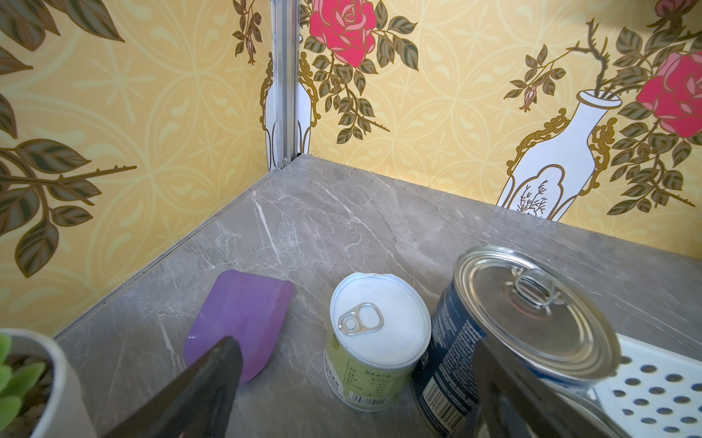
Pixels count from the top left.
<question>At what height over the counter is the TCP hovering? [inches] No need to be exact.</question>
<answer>I'd estimate 5 inches.</answer>
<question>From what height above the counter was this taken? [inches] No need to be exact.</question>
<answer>It's 9 inches up.</answer>
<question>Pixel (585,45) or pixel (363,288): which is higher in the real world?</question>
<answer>It's pixel (585,45).</answer>
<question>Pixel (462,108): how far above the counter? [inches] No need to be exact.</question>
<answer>Its height is 6 inches.</answer>
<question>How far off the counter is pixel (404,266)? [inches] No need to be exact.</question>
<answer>It's 0 inches up.</answer>
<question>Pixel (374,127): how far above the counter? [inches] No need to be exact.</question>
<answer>Its height is 3 inches.</answer>
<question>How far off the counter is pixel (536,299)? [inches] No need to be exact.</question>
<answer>Its height is 4 inches.</answer>
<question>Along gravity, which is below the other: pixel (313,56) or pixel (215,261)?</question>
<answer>Pixel (215,261) is lower.</answer>
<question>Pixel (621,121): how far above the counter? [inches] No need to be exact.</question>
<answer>It's 7 inches up.</answer>
